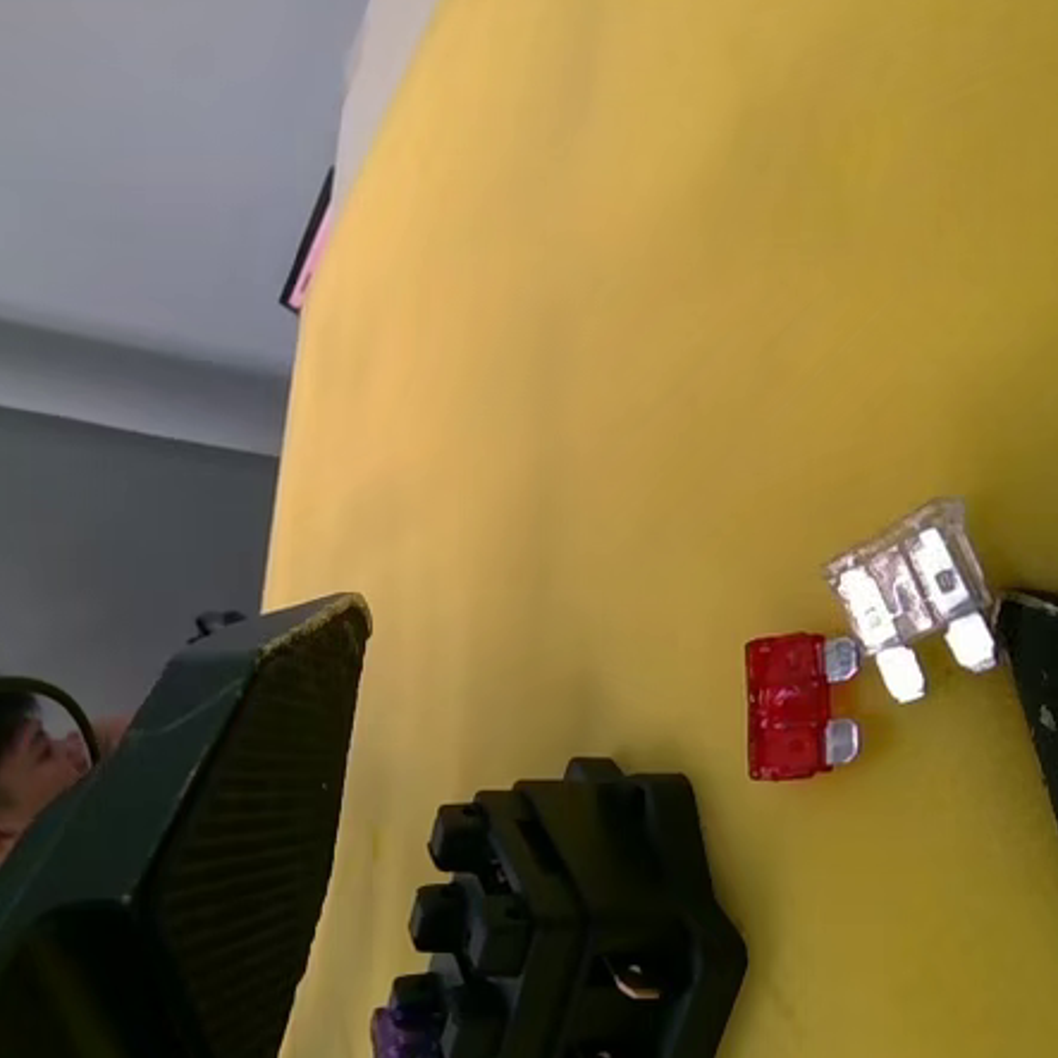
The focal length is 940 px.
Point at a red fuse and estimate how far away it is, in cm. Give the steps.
Location: (801, 741)
Opposite edges: (800, 633), (804, 777)
Size in pixels = sqrt((804 - 800)^2 + (777 - 633)^2) = 144 px
True size ≈ 1.8 cm
Depth = focal length * true size / size in pixels = 940 * 1.8 / 144 = 11.8 cm
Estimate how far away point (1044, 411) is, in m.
0.097
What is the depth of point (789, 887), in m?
0.121
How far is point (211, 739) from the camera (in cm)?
6.5
